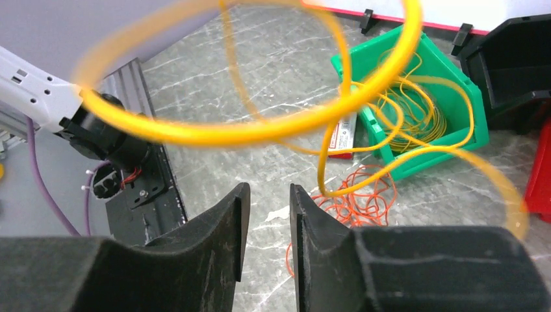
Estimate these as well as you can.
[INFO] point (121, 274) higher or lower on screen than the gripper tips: Lower.
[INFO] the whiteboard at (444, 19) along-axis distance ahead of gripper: 33.6 cm.
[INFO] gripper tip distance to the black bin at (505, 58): 41.0 cm.
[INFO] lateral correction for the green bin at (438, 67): Right.
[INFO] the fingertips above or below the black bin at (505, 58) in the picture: Below.
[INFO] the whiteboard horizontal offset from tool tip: 24.6 cm to the right.
